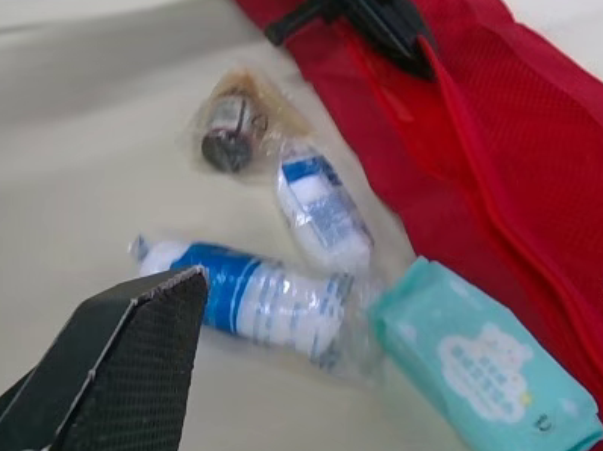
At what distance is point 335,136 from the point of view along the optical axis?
332 mm

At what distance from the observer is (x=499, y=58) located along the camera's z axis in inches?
15.08

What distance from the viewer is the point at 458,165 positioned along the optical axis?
316 millimetres

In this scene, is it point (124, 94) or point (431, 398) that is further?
point (124, 94)

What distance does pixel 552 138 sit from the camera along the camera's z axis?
1.093 ft

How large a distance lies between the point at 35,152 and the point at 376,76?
198 millimetres

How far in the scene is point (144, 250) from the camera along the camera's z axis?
27.5cm

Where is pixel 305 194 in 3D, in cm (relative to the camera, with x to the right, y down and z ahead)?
(0.2, -1.5, 28.6)

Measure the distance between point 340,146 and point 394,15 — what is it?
0.098m

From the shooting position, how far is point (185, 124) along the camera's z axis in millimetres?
335

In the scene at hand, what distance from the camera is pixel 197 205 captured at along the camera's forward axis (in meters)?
0.297

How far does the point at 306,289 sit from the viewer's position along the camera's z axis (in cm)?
23.7

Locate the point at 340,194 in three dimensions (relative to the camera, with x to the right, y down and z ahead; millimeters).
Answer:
(19, -15, 285)

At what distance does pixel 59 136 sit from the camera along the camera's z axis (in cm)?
32.9

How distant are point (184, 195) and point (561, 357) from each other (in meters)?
0.192

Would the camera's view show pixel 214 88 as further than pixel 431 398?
Yes

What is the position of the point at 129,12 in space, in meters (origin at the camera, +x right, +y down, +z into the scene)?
(-0.114, -0.142, 0.410)

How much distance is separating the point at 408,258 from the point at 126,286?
0.674ft

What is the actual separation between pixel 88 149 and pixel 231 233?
9.7 cm

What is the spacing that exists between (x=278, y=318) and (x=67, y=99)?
20.0 centimetres

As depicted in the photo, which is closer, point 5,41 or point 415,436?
point 415,436
